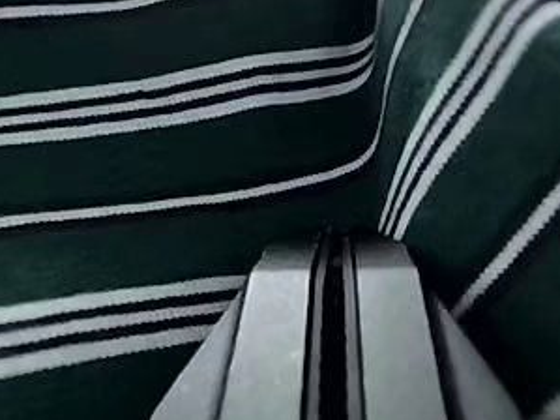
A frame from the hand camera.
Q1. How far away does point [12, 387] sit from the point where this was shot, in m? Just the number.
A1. 0.081

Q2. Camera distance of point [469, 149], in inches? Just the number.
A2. 3.0

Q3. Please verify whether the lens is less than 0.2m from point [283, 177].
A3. Yes

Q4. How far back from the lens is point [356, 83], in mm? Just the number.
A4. 112

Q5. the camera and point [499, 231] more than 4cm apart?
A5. Yes

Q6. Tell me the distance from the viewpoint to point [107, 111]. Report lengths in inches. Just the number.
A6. 4.2

